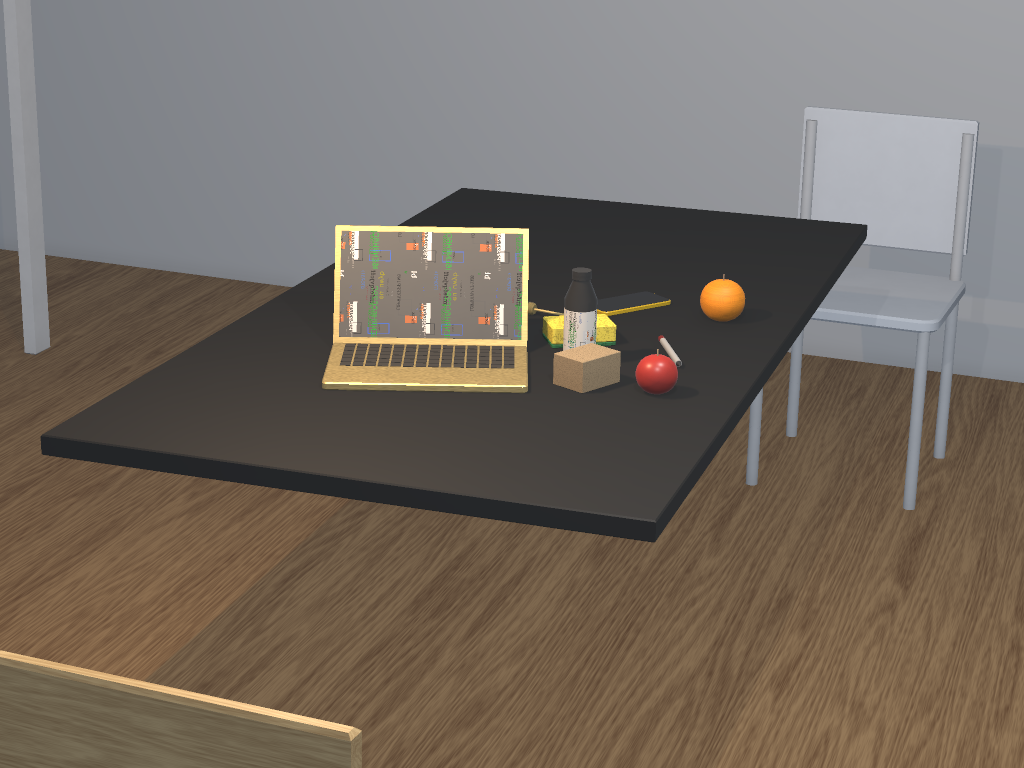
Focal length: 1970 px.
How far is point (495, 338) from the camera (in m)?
3.08
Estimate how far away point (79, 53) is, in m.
6.41
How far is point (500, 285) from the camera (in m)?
3.09
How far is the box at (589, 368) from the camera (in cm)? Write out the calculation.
Actual span: about 10.0 cm
Endpoints: (553, 368), (619, 368)
Apparent span = 619 - 553 = 66 px
Depth = focal length * actual span / apparent span = 1970 * 10.0 / 66 = 298.5 cm
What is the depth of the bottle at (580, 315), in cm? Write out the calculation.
Actual span: about 11.8 cm
Endpoints: (580, 268), (580, 345)
Apparent span = 345 - 268 = 77 px
Depth = focal length * actual span / apparent span = 1970 * 11.8 / 77 = 301.9 cm
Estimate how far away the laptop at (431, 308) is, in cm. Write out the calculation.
Actual span: about 30.2 cm
Endpoints: (334, 307), (527, 310)
Apparent span = sqrt((527 - 334)^2 + (310 - 307)^2) = 193 px
Depth = focal length * actual span / apparent span = 1970 * 30.2 / 193 = 308.3 cm
